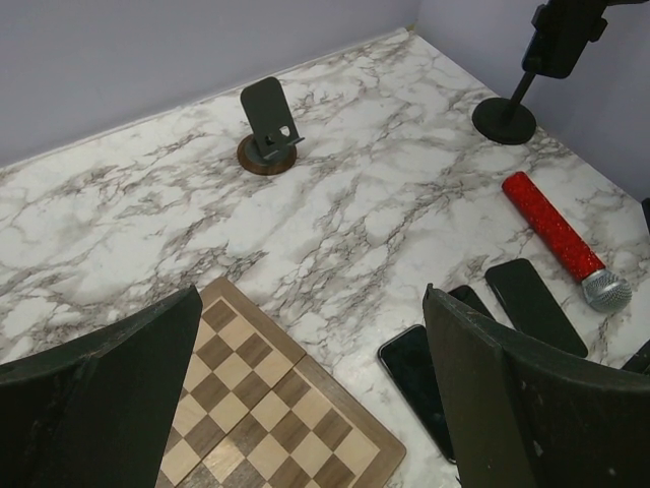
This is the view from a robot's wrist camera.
does the spot at pixel column 561, row 134 sit further than 1 meter away from the lens
Answer: no
does the spot at pixel column 517, row 446 sit further than 0.04 meters away from the lens
Answer: yes
does the spot at pixel column 37, row 117 sit further than 1 meter away from the lens
Answer: no
does the spot at pixel column 19, row 70 sit further than 0.29 meters away from the lens
Answer: yes
does the spot at pixel column 438, row 188 sit further than 1.2 meters away from the lens
Answer: no
does the spot at pixel column 56, row 294 sit further than 1 meter away from the lens
Answer: no
